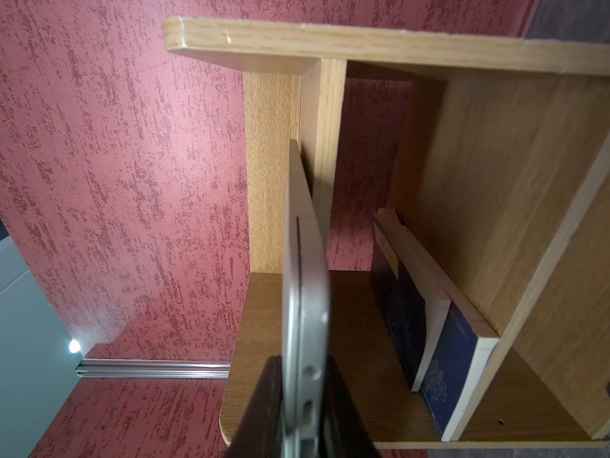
Prompt: What's the distance to the point at (103, 192) from the camera position?
1. 499 mm
2. 805 mm
Response: 1

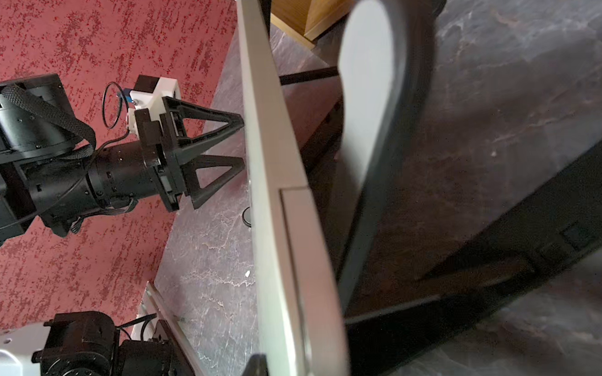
Prompt: What's the distance to the point at (501, 305) from the camera position?
1. 139 mm
2. 75 mm
Response: 1

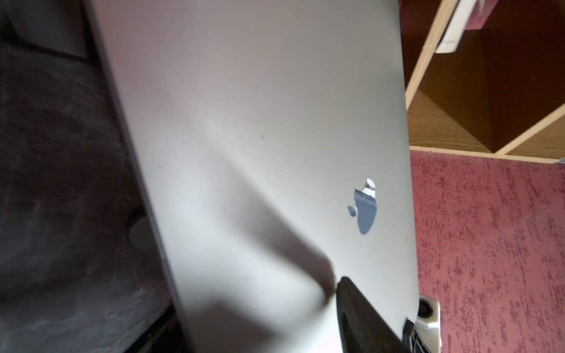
Prompt: What's the distance to the point at (90, 124) from the camera position?
1. 52 mm
2. 86 mm
Response: 2

